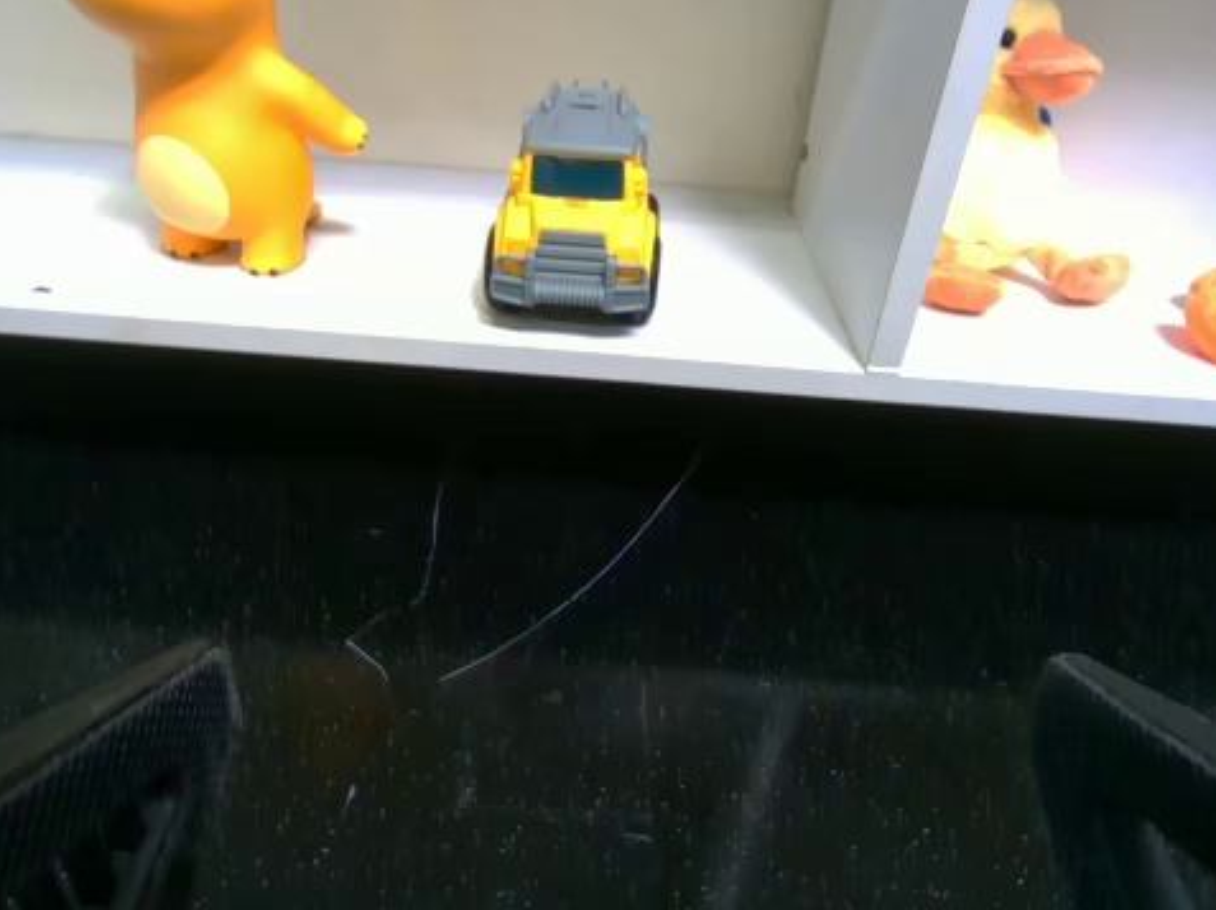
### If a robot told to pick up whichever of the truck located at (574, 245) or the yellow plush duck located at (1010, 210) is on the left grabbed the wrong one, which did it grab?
the yellow plush duck

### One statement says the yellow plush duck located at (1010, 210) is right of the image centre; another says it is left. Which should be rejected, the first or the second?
the second

